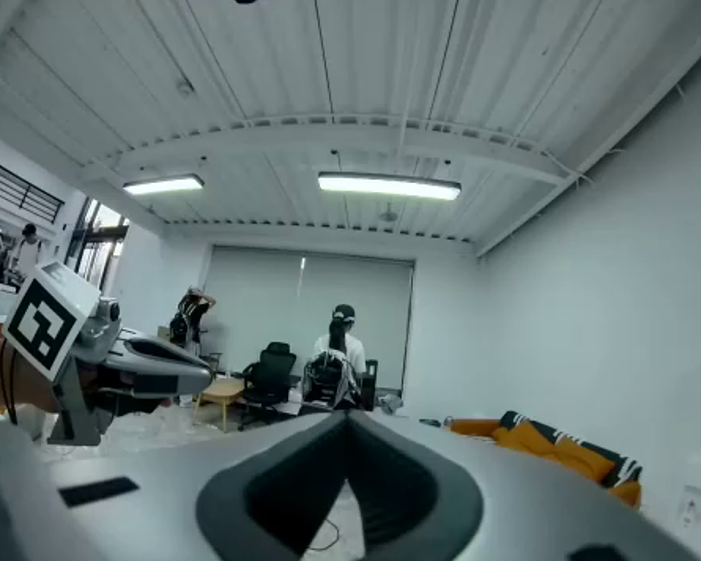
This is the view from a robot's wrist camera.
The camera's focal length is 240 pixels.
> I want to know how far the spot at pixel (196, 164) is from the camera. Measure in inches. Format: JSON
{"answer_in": 93.4}
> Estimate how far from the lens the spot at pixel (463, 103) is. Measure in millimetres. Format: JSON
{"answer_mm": 1450}
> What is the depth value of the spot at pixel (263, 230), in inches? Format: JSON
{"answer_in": 154.5}
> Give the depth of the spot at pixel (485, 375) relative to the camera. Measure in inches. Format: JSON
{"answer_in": 117.1}
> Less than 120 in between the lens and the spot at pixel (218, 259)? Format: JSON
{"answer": false}
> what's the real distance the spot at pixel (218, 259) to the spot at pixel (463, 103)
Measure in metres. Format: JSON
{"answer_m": 4.338}
